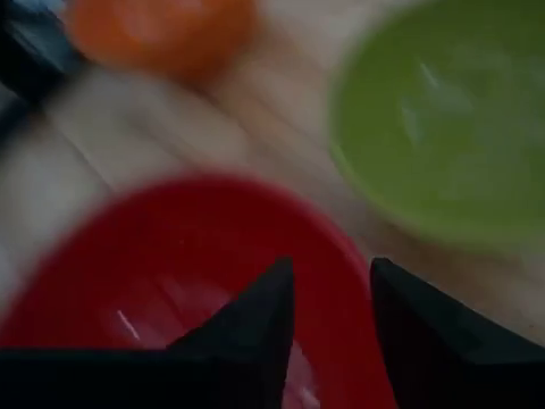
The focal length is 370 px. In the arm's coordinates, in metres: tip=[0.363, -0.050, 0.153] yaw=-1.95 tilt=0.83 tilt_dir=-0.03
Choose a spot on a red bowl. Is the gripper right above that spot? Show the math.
Red bowl: at (142, 274)
Going straight down, the gripper lands at: (394, 322)
Gap right in the image ≈ -0.188 m
Gap up in the image ≈ 0.039 m
Image right, in the arm's axes = (cos(yaw), sin(yaw)) = (cos(-1.95), sin(-1.95)) = (-0.370, -0.929)
Image up, in the arm's axes = (-sin(yaw), cos(yaw)) = (0.929, -0.370)
Move = gap right × image right + gap up × image up = -0.188 × (-0.370, -0.929) + 0.039 × (0.929, -0.370) = (0.106, 0.160) m
Target = tip + move = (0.363, -0.050) + (0.106, 0.160) = (0.469, 0.110) m
Length of the move = √(0.106² + 0.160²) = 0.192 m
Lined up (within 0.02 m)? 0.192 ≥ 0.02, so no
